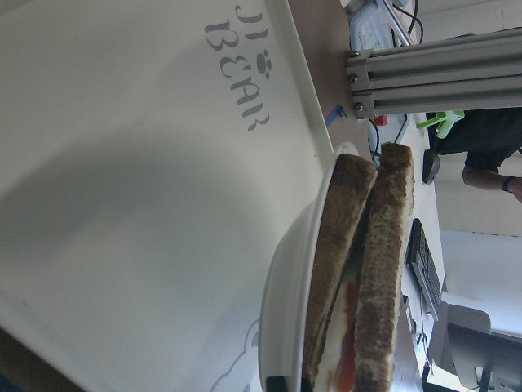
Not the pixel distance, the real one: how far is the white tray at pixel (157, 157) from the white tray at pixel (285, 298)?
11.0 centimetres
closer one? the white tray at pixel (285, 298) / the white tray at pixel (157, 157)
the white tray at pixel (285, 298)
